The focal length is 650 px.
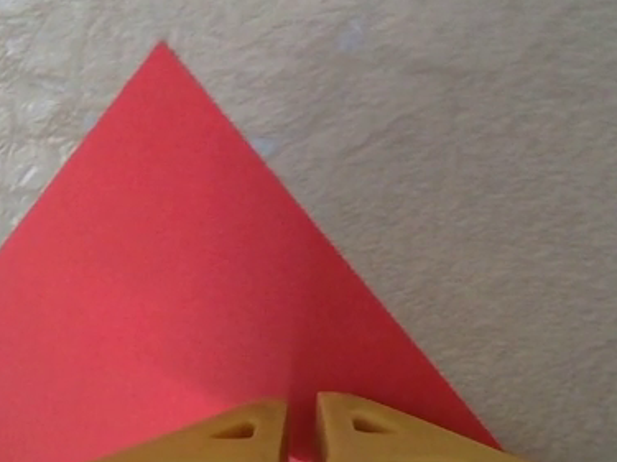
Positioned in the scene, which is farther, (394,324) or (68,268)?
(68,268)

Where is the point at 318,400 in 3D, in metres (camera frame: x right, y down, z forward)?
(0.001, 0.023, 0.091)

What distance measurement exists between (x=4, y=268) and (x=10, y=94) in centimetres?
3.2

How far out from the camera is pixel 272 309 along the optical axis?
0.09 metres

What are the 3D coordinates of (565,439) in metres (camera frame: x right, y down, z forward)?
(0.031, 0.025, 0.080)

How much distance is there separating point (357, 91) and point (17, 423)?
0.319 feet

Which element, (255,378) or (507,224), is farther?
(255,378)

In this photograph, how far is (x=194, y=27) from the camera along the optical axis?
0.268 feet

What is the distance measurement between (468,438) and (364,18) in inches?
2.15

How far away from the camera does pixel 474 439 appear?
0.281 ft

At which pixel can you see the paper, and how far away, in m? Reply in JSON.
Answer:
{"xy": [143, 291], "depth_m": 0.101}

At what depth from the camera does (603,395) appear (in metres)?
0.08

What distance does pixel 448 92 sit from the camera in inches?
2.82

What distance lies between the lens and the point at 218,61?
8.2cm

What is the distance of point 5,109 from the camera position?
10.0 cm

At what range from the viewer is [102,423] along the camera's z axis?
0.12 metres
